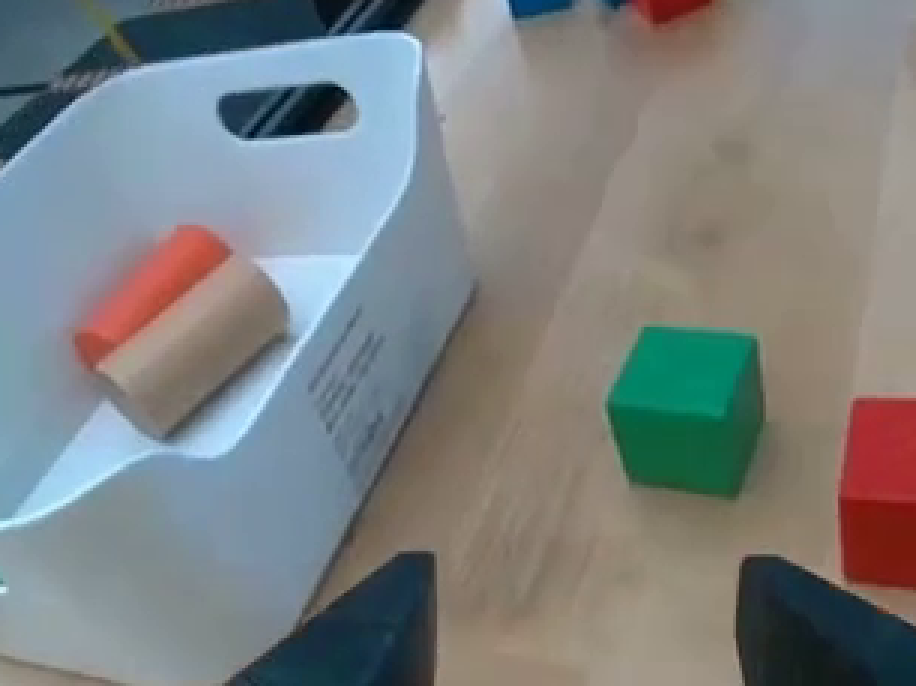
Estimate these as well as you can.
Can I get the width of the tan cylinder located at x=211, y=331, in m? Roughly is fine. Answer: 0.03 meters
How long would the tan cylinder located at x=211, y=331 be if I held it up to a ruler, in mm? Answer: 66 millimeters
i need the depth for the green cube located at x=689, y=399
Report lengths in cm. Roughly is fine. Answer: 23 centimeters
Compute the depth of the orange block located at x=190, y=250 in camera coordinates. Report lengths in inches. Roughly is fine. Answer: 14 inches
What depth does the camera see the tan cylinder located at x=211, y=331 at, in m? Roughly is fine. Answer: 0.31 meters
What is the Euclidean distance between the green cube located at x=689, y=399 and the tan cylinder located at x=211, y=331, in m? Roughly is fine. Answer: 0.16 meters
